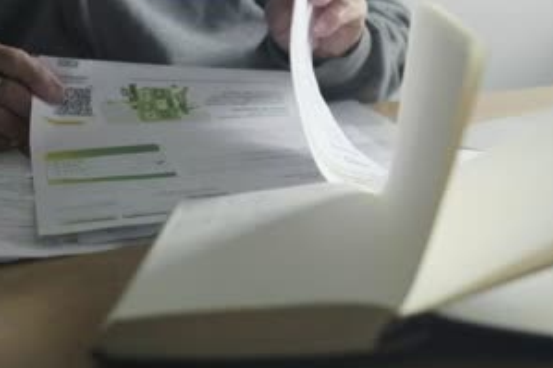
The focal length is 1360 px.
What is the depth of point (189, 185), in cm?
90.5
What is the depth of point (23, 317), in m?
0.76
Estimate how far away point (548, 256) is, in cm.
67.4
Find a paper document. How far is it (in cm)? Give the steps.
Pixel: (161, 141)
Edge pixels: (32, 159), (331, 119)
Span in pixels = sqrt((331 - 32)^2 + (159 - 119)^2) = 302 px
True span ≈ 21.5 cm
Distance = focal length * true span / span in pixels = 1360 * 21.5 / 302 = 96.8 cm
